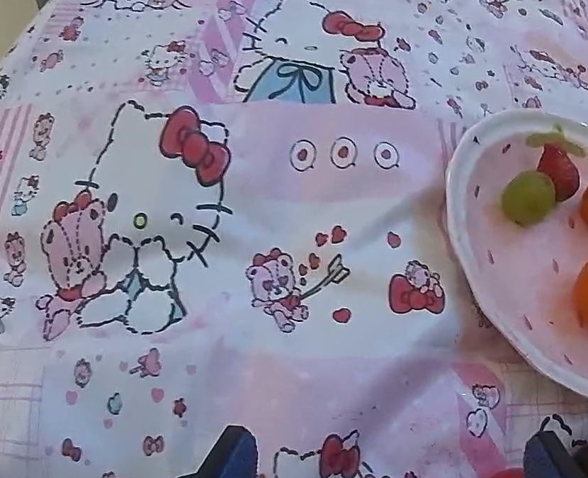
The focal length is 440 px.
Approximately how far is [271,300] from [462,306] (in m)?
0.09

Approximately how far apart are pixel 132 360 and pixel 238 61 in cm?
18.6

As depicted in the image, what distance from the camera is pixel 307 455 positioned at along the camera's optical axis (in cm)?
15.6

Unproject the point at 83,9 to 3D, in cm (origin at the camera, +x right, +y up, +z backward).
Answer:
(-15.4, 16.4, -25.1)

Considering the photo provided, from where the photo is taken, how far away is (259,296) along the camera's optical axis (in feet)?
0.67

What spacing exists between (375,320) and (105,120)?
7.16 inches

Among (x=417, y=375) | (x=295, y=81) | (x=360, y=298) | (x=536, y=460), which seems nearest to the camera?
(x=536, y=460)

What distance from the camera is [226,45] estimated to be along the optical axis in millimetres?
263

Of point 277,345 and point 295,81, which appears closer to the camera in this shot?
point 277,345

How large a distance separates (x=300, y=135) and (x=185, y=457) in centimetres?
17.0

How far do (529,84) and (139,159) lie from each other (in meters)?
0.26

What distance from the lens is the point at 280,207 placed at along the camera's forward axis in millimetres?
225

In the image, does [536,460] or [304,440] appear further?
[304,440]

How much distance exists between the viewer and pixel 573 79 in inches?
11.73

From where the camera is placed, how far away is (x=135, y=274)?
0.20 metres

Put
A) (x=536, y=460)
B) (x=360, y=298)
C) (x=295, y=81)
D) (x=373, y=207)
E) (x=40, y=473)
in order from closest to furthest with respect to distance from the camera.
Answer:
(x=536, y=460)
(x=40, y=473)
(x=360, y=298)
(x=373, y=207)
(x=295, y=81)

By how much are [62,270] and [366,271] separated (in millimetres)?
155

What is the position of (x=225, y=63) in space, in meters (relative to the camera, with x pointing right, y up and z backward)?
(-0.046, 0.109, -0.255)

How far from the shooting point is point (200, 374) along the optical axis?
0.17 m

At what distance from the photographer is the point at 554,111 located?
264 mm

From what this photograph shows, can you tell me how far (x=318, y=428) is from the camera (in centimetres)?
16.1

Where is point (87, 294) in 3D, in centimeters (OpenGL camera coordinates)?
(-10.5, -2.3, -20.2)

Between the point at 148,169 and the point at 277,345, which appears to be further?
the point at 148,169
